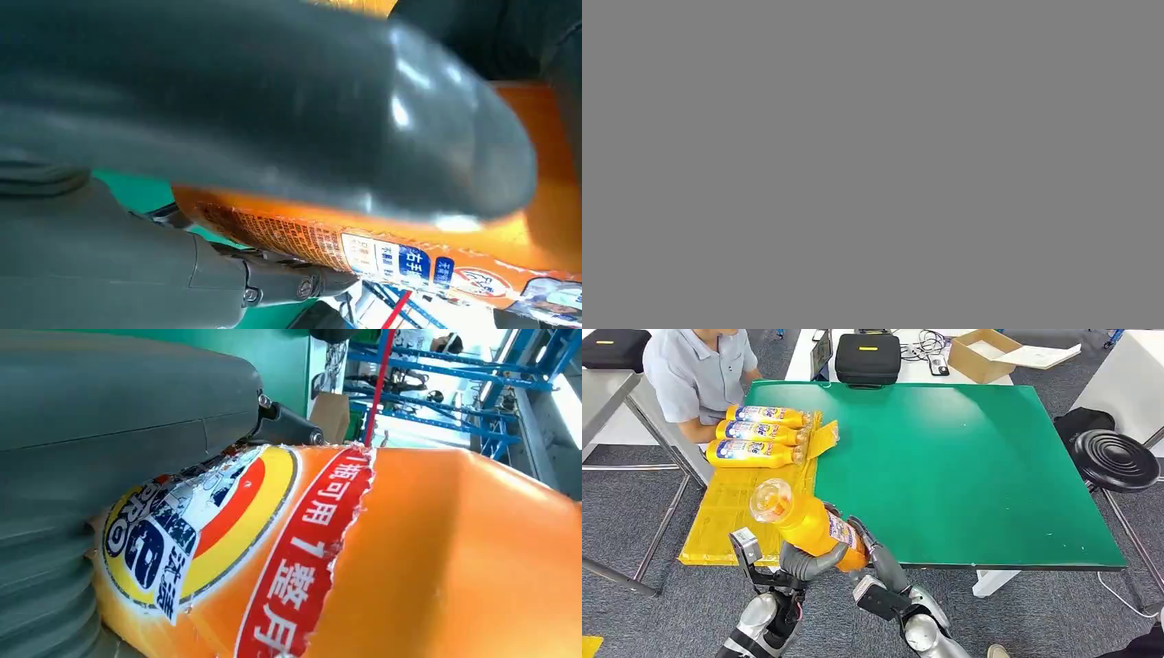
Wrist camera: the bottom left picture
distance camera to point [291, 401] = 0.762 m.
